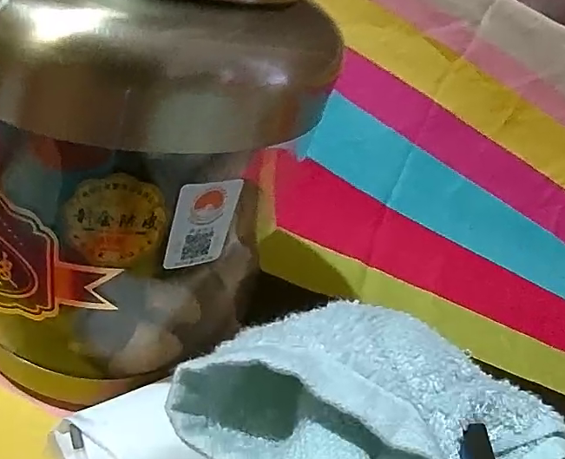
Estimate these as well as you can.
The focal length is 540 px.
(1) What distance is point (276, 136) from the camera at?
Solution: 147 millimetres
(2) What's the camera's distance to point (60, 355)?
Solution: 166 millimetres
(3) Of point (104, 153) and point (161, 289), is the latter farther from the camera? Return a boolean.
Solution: True
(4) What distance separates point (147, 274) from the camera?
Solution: 151 millimetres
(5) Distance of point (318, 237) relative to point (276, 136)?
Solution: 173 millimetres
